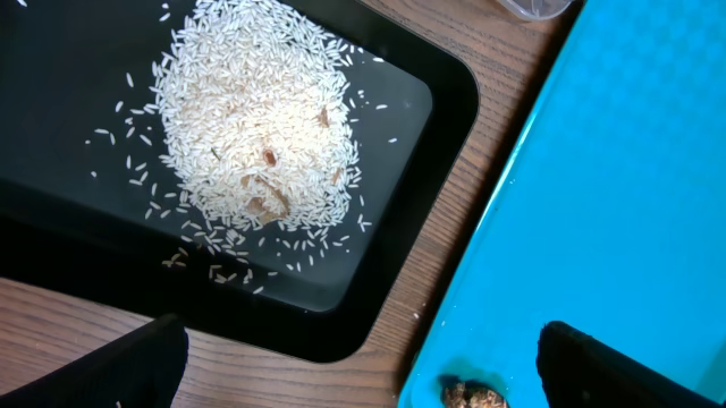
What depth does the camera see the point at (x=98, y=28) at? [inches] 7.3 in
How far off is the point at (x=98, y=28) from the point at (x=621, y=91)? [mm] 317 mm
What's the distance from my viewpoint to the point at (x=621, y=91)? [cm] 24.8 cm
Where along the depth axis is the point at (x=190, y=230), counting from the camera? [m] 0.219 m
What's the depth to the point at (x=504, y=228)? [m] 0.260 m
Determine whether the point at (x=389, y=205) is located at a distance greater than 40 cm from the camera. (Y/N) N
